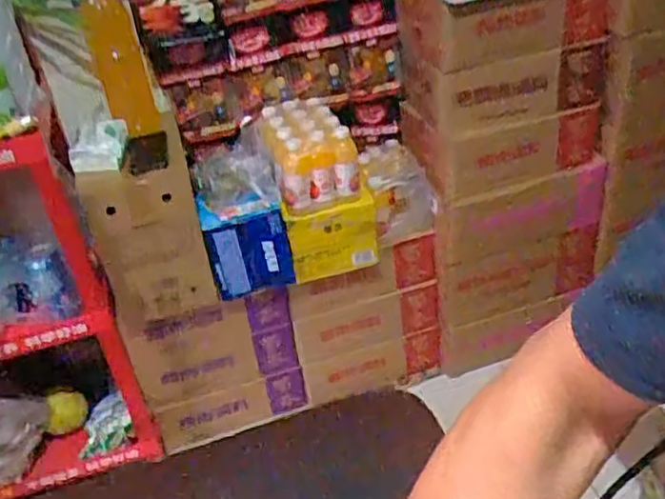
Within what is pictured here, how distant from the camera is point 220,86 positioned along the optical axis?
154.2 centimetres

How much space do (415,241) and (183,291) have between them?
538 mm

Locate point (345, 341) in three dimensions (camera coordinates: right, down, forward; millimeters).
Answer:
(32, 230, 1727)

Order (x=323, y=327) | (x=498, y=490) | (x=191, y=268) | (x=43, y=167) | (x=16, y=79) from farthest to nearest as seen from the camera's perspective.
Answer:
(x=323, y=327) → (x=191, y=268) → (x=16, y=79) → (x=43, y=167) → (x=498, y=490)

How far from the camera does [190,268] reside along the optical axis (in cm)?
151.5

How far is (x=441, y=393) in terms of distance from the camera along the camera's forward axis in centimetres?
185.0

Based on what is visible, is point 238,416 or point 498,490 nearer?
point 498,490

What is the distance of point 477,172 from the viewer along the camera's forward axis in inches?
59.35

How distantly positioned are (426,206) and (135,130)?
672 mm

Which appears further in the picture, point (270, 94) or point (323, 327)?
point (323, 327)

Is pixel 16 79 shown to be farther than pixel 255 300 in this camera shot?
No

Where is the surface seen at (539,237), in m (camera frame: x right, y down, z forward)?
(0.504, -0.029, 1.678)

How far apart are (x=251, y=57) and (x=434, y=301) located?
72.8 centimetres

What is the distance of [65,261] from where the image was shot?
1379 millimetres

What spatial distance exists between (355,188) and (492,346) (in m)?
0.64

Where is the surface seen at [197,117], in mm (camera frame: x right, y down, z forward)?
(-291, -285, 1492)

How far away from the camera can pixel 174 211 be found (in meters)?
1.41

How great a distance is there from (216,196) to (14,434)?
66.6 cm

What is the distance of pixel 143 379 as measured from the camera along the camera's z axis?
162.1 centimetres

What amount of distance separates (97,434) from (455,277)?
0.92 m

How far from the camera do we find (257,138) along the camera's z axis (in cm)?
140.8

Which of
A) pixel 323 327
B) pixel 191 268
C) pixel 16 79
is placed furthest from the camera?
pixel 323 327

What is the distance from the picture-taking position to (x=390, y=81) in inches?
62.31
